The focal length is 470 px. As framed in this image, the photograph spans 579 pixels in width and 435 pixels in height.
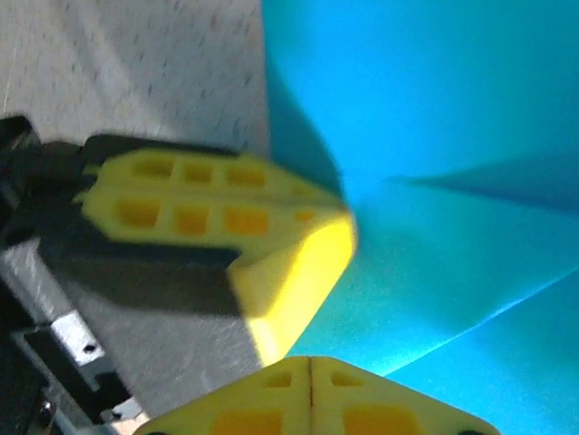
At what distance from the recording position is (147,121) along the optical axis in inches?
7.66

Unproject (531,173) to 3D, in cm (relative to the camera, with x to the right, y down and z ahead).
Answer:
(5.0, -0.9, 9.4)

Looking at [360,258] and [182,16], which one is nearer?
[360,258]

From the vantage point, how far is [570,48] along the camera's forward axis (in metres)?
0.09

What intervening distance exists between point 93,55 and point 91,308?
16.3 centimetres

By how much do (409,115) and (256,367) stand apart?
0.07 metres

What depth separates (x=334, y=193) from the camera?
0.13 metres

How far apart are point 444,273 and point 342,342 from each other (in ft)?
0.14

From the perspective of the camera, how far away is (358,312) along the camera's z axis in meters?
0.13

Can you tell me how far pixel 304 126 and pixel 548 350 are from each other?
0.08 metres

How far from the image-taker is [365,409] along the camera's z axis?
2.83 inches

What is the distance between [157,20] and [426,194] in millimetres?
128

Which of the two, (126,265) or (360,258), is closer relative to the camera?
(126,265)

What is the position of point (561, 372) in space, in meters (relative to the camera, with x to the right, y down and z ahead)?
(0.057, 0.032, 0.096)

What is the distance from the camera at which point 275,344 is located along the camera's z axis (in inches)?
4.25

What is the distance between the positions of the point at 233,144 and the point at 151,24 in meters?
0.07

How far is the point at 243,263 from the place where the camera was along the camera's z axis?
0.10m

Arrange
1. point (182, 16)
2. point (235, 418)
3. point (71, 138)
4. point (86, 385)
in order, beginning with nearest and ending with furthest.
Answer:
point (235, 418) < point (86, 385) < point (182, 16) < point (71, 138)

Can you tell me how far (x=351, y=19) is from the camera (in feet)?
0.39

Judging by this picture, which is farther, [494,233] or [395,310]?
[395,310]

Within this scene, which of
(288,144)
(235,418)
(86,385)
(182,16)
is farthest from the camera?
(182,16)

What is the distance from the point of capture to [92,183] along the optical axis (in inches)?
4.23

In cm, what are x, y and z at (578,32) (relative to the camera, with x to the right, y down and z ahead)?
(5.4, -3.4, 8.4)
